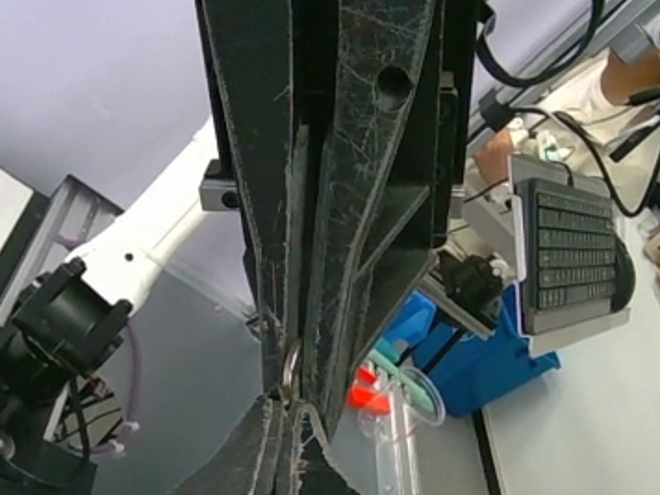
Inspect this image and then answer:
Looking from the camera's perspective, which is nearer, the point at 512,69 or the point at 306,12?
the point at 306,12

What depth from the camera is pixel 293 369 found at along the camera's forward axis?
15.4 cm

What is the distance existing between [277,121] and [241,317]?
2.587ft

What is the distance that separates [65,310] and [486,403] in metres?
2.609

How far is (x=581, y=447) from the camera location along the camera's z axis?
8.455 feet

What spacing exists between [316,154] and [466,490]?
270.6cm

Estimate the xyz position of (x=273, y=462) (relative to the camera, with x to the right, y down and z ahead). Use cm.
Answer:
(-0.8, 3.1, 10.4)

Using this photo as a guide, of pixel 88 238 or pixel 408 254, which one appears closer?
pixel 408 254

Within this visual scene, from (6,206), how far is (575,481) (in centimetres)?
230.1

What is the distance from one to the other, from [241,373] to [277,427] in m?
0.761

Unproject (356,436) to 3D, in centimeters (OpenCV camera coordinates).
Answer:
(3.5, 25.0, 94.5)

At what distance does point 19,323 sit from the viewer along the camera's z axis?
1.794 feet

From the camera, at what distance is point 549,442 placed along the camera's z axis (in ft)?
8.860

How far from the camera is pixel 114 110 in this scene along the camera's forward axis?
813 mm

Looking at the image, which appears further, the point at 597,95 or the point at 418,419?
the point at 418,419

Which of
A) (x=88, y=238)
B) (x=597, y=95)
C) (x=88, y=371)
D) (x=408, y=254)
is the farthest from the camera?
(x=88, y=238)

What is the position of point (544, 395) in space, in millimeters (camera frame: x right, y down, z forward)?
(845, 586, 2852)

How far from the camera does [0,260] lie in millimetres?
708

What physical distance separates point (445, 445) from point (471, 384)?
0.859ft

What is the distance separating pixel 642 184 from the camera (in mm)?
669

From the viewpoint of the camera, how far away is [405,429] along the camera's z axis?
1.016 m

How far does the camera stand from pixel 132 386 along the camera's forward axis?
725 millimetres

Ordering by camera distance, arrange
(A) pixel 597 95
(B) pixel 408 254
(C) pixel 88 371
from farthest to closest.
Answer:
(A) pixel 597 95
(C) pixel 88 371
(B) pixel 408 254
